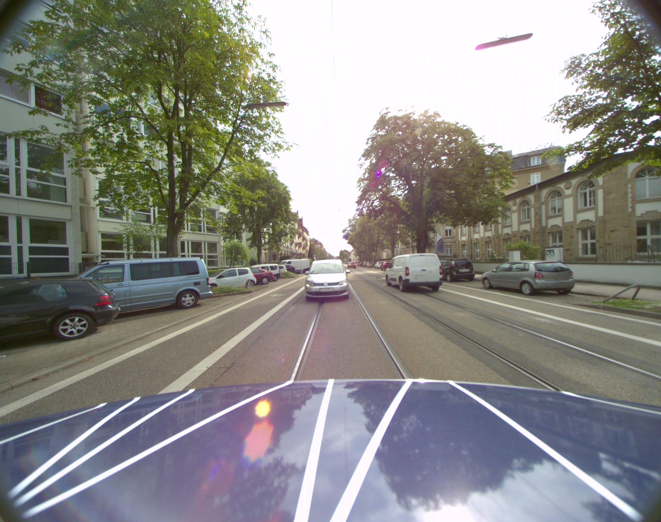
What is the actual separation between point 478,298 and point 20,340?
535 inches

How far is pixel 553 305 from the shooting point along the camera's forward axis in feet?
26.7

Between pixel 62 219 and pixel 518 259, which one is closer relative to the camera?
pixel 62 219

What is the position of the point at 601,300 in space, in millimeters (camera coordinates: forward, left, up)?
(8569, -9949, -1348)

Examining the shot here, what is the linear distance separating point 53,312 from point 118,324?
8.16 ft

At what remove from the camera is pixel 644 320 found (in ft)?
19.4

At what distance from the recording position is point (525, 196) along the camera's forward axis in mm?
22933

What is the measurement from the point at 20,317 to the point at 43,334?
1.72ft

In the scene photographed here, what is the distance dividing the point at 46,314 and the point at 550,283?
50.1 ft

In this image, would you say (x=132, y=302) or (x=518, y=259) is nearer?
(x=132, y=302)

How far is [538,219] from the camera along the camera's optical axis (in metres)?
21.4

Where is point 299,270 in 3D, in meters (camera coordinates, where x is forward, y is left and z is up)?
(35.08, 4.87, -0.99)

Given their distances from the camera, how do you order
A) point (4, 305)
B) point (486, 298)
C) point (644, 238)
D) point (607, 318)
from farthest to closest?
point (644, 238) > point (486, 298) > point (607, 318) > point (4, 305)

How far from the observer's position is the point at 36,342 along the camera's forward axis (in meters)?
4.95

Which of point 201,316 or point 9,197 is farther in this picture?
point 9,197

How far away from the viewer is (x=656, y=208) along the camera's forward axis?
14762 mm

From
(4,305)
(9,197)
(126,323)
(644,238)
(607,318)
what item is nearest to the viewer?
(4,305)

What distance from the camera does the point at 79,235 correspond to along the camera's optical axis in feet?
41.4

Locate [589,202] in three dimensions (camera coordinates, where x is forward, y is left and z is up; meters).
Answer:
(17.39, -19.29, 4.59)

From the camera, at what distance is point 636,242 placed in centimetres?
1529

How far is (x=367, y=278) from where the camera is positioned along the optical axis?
21418mm

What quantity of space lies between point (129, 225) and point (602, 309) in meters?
26.3

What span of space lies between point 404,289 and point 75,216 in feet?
57.9
